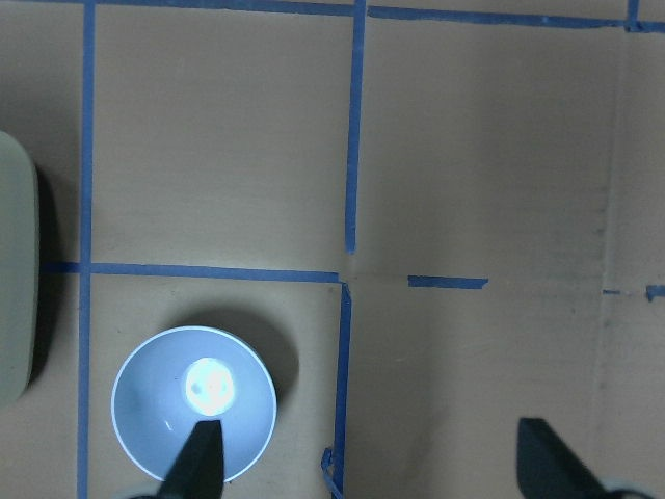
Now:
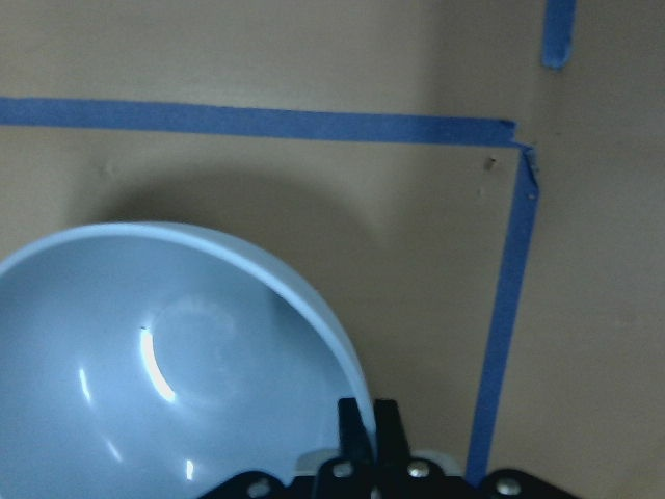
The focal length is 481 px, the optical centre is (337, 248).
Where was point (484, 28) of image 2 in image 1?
[323, 239]
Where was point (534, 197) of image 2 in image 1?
[349, 303]
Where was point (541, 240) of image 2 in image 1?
[355, 321]
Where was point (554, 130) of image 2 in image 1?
[354, 276]
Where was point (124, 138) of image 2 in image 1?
[183, 280]
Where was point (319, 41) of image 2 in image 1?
[261, 244]
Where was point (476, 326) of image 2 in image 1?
[331, 361]
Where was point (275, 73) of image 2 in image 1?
[244, 255]
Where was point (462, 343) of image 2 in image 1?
[326, 369]
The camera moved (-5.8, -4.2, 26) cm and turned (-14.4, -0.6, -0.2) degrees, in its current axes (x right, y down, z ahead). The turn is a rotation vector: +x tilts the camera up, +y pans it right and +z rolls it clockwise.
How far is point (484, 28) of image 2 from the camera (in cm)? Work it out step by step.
Match in image 1: (323, 239)
Lens distortion: small
Corrected for the turn = (323, 239) rotated by (14.4, 0.6, 0.2) degrees = (328, 115)
Parallax in x = 328 - 484 = -156 px
Pixels from centre = 328 - 337 = -9 px
Depth = (focal length * move right - pixels from centre * move ahead) / parallax = (481 * (-5.8) - (-9) * 26) / (-156) = (-2789.8 - (-234)) / (-156) = -2555.8 / (-156) = 16.4 cm
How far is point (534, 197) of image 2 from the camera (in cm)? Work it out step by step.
Match in image 1: (349, 303)
Lens distortion: small
Corrected for the turn = (349, 303) rotated by (14.4, 0.6, 0.2) degrees = (354, 182)
Parallax in x = 354 - 534 = -180 px
Pixels from centre = 354 - 337 = 17 px
Depth = (focal length * move right - pixels from centre * move ahead) / parallax = (481 * (-5.8) - 17 * 26) / (-180) = (-2789.8 - 442) / (-180) = -3231.8 / (-180) = 18.0 cm
